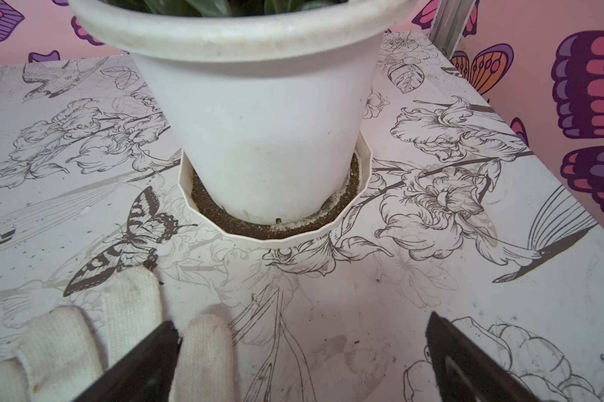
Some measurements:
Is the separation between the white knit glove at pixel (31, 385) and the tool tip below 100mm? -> No.
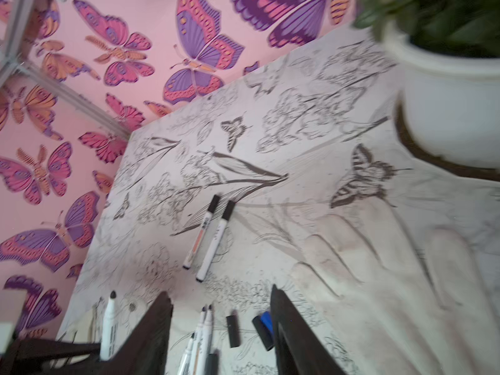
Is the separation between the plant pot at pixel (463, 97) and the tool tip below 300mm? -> Yes.
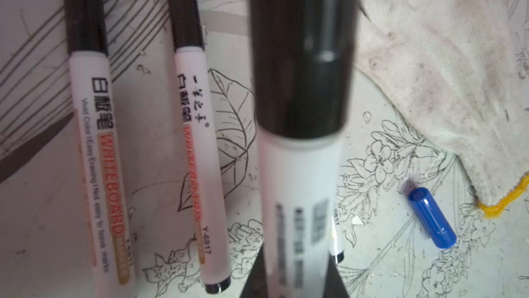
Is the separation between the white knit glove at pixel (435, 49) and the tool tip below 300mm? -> Yes.
